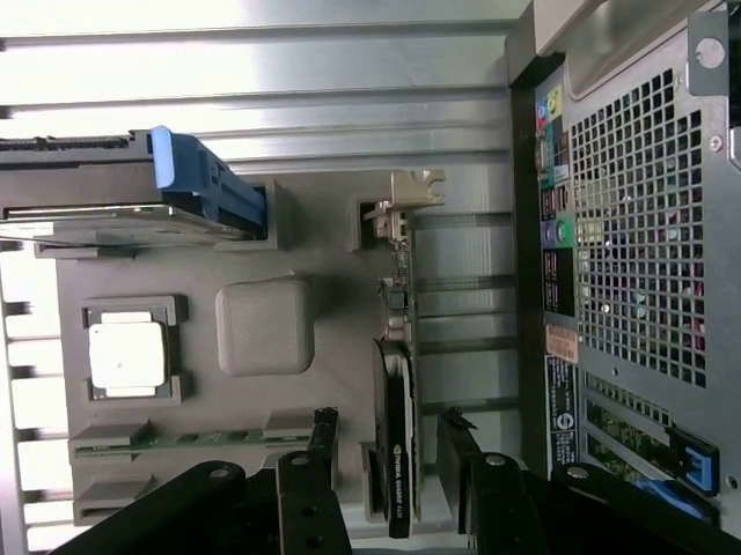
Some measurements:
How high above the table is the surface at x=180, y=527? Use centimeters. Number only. 20.7
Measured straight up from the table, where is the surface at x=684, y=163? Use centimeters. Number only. 13.4
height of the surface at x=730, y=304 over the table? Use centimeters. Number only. 15.4
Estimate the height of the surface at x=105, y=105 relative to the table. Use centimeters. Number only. 0.0
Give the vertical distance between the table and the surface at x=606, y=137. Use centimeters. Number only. 9.0
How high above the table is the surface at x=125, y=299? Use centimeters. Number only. 2.3
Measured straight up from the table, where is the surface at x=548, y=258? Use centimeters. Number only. 2.9
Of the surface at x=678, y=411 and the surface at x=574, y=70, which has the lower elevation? surface at x=574, y=70
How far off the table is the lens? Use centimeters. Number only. 28.7
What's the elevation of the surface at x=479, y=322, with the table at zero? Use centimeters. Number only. 0.0
